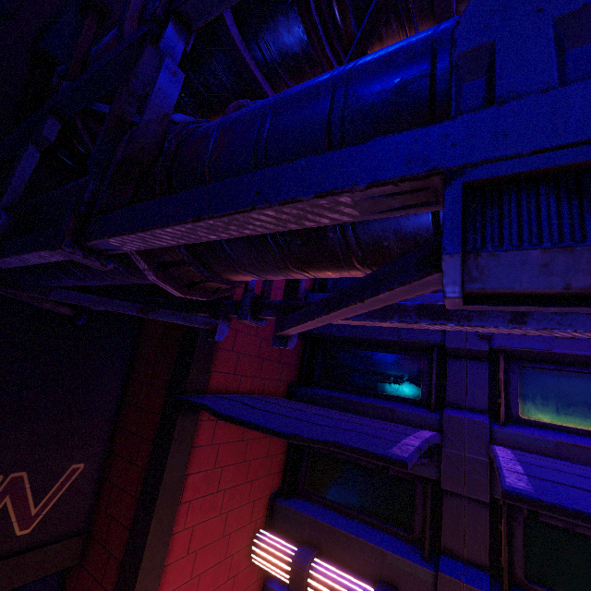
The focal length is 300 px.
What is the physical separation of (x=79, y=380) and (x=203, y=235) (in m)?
6.32

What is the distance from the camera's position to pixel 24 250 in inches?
98.3

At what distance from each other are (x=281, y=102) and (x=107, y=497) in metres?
7.68

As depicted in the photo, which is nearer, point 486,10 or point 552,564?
point 486,10

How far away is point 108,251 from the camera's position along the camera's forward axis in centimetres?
205

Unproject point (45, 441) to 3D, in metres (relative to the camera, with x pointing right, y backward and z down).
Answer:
(-4.64, -5.49, 2.72)

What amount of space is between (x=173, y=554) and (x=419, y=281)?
717cm

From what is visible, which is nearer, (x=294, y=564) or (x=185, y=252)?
(x=185, y=252)

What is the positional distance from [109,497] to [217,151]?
7.18 metres

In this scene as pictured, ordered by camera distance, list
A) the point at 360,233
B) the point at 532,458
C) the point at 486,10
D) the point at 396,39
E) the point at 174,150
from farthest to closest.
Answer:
the point at 532,458 → the point at 396,39 → the point at 174,150 → the point at 360,233 → the point at 486,10

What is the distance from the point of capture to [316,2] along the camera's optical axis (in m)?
2.78

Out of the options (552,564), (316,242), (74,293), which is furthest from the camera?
(552,564)

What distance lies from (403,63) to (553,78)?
0.82m

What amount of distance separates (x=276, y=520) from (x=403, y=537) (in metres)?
3.22

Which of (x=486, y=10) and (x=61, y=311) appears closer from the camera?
(x=486, y=10)

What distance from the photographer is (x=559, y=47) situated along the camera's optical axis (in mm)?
799

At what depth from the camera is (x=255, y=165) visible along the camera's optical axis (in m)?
1.80

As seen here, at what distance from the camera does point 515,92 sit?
820 millimetres

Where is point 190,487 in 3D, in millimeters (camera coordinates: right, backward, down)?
(-2081, -5867, 3805)

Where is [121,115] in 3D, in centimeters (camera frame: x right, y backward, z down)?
(-154, -261, -159)

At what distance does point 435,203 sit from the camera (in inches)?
38.0

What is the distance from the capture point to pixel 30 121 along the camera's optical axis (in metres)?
4.21

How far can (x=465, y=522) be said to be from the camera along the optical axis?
6340 mm
